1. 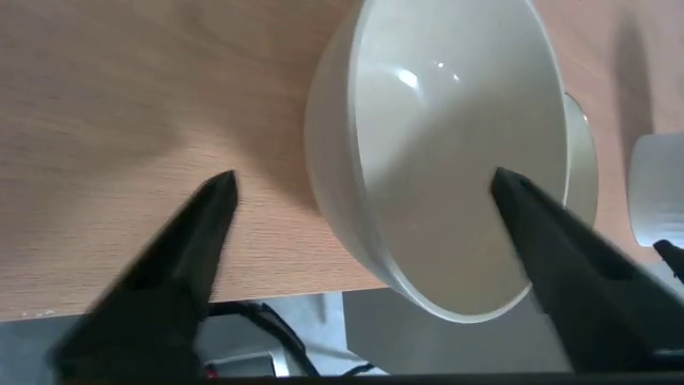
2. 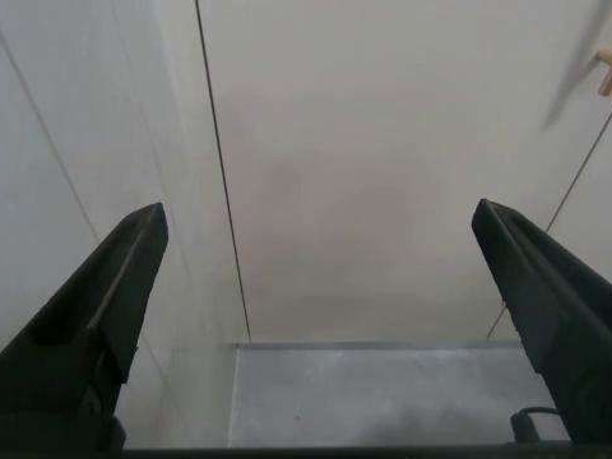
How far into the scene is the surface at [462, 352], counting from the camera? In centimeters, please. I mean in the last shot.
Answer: That's 79.9 cm.
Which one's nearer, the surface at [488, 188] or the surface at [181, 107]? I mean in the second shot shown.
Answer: Looks like the surface at [181, 107].
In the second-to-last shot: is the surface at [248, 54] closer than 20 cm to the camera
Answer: Yes.
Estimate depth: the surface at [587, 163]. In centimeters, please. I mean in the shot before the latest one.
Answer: I'd say 30.8 cm.
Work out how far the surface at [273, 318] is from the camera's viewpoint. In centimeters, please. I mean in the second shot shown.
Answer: Looks like 66.2 cm.
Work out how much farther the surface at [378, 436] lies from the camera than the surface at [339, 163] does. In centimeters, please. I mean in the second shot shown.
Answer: 21.9 cm.
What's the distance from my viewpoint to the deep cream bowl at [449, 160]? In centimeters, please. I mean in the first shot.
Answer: Roughly 19.5 cm.
